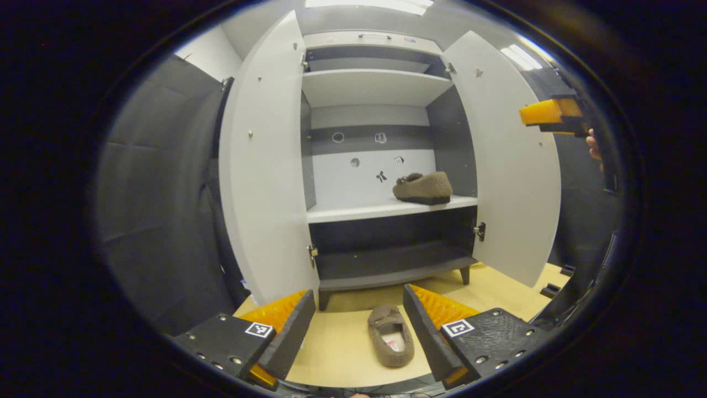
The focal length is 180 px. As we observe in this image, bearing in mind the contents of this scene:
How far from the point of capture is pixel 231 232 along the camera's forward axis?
143 mm

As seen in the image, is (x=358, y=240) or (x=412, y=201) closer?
(x=412, y=201)

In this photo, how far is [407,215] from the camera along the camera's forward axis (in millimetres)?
638

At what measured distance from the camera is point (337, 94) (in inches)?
20.99

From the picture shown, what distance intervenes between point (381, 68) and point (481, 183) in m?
0.596

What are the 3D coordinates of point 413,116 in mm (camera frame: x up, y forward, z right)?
(389, 633, 255)

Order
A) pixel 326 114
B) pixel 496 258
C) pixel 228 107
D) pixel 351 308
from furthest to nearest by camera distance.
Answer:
pixel 326 114, pixel 351 308, pixel 496 258, pixel 228 107

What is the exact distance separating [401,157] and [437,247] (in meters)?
0.403

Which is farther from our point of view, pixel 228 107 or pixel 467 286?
pixel 467 286

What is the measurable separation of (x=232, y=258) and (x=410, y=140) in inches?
48.75

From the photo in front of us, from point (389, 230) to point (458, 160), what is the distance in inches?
15.08

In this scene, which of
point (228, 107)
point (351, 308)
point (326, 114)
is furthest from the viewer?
point (326, 114)

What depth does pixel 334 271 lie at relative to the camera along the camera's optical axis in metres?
0.466

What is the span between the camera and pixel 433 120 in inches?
23.33

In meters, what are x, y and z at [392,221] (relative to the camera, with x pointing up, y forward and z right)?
(-0.094, 0.643, 0.152)

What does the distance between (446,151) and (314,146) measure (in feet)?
1.633

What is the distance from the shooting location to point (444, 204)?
1.242 ft

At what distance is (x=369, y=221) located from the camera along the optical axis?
0.639 metres

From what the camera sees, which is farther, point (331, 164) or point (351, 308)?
point (331, 164)

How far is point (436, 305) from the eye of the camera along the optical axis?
0.323ft

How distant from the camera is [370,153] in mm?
644

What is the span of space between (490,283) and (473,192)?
1.251 ft

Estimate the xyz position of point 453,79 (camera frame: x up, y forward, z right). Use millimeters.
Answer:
(441, 372, 329)
